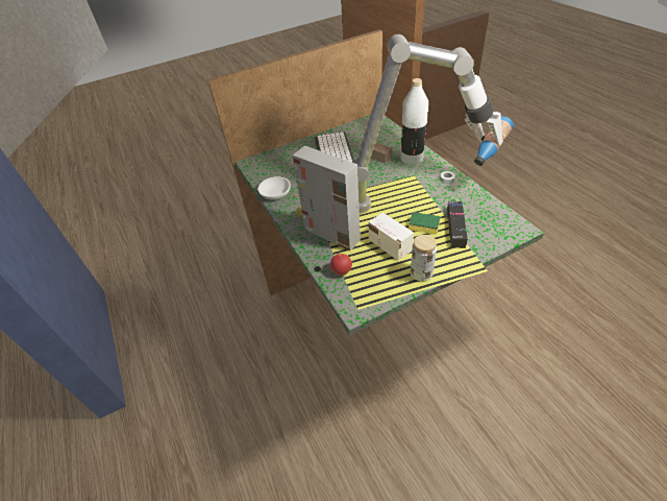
<question>What's the range from the camera to the sponge at (424, 222) (meters)?</question>
<answer>1.38 metres</answer>
<question>Tell me if the jar at (423, 257) is farther away than the bowl at (274, 188).</question>
<answer>no</answer>
<question>Is the distance from the camera to the box at (328, 196) greater than the distance to the spot at (293, 288)?</question>
<answer>no</answer>
<question>how far away is the spot at (45, 448) from the camera in this shot
[meters]</question>
<answer>1.89 metres</answer>
<question>Estimate the real-world distance between the box at (328, 196) and the jar at (423, 257). [meters]</question>
<answer>0.32 metres</answer>
